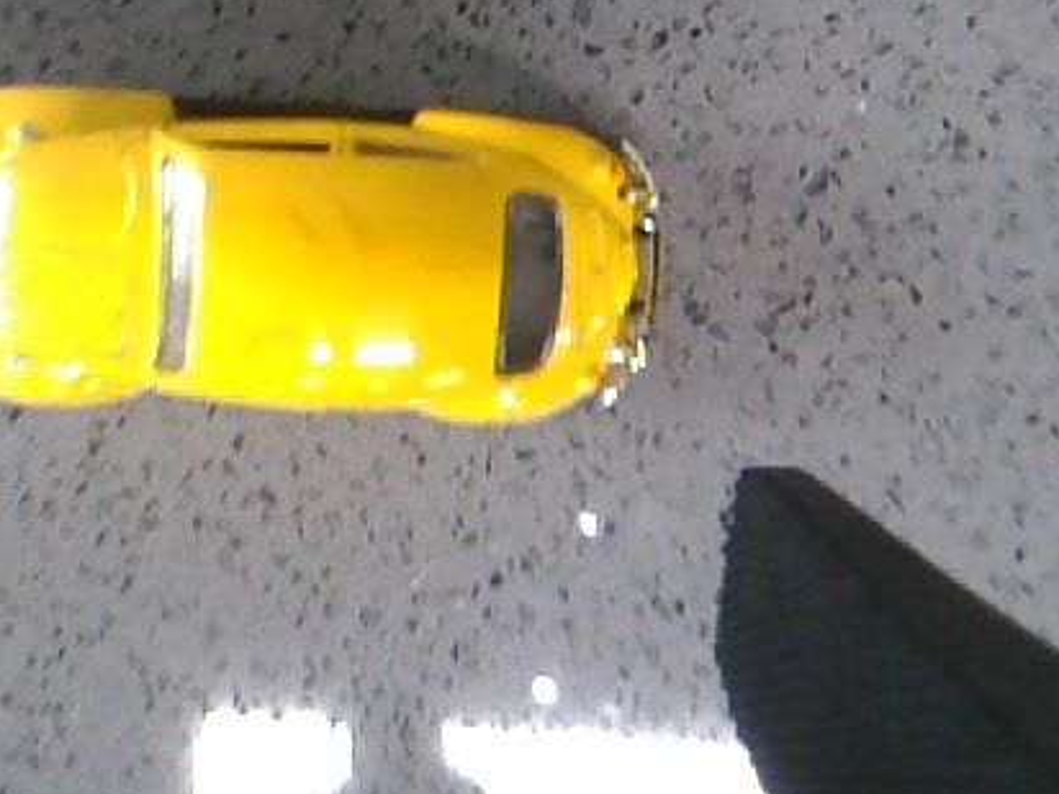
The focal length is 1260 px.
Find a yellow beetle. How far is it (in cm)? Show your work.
Pixel: (451, 263)
Edge pixels: (286, 406), (297, 118)
Size in the image = sqrt((297 - 286)**2 + (406 - 118)**2) = 288 px
Real size ~ 4.1 cm
Distance = focal length * real size / size in the image = 1260 * 4.1 / 288 = 17.9 cm
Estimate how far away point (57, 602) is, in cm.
21.5
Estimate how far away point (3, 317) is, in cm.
18.7
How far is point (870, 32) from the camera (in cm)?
20.9
